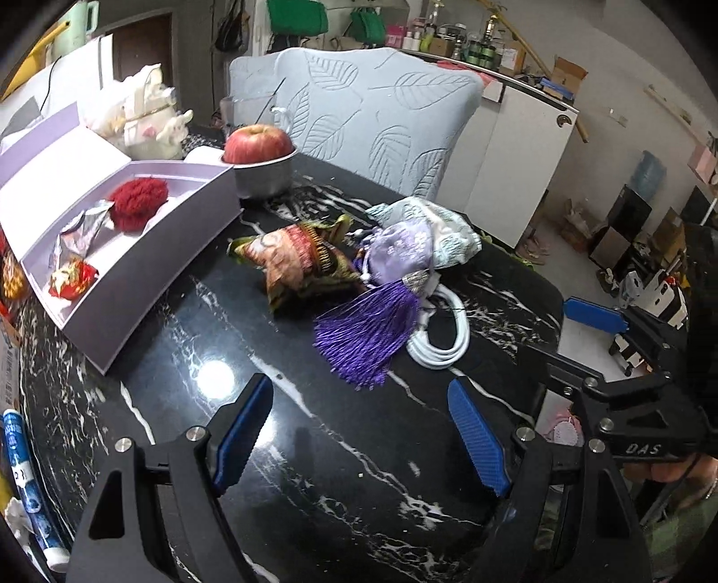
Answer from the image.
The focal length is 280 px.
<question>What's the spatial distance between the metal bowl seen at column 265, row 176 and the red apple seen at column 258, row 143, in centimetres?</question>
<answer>3.8 centimetres.</answer>
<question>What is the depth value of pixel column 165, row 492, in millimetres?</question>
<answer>105 millimetres.</answer>
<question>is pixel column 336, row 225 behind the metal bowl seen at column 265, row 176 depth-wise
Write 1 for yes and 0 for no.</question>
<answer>0</answer>
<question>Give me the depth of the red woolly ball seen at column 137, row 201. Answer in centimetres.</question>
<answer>20.9 centimetres.</answer>
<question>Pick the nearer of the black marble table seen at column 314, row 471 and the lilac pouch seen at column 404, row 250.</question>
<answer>The black marble table.</answer>
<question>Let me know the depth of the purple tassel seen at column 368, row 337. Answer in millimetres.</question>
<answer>177 millimetres.</answer>
